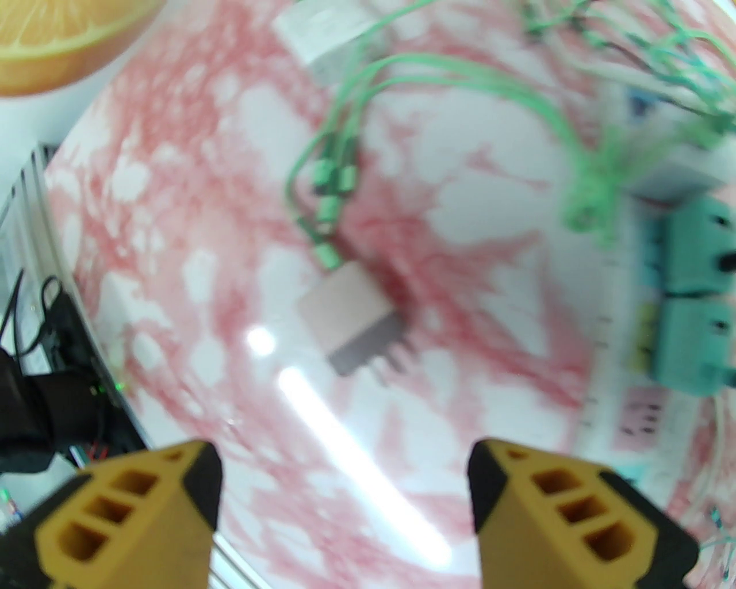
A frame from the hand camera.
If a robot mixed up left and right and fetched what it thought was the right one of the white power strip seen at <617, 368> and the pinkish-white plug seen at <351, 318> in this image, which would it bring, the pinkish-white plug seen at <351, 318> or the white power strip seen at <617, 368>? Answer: the pinkish-white plug
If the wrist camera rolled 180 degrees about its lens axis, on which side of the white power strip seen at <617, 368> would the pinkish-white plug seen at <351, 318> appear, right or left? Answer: right
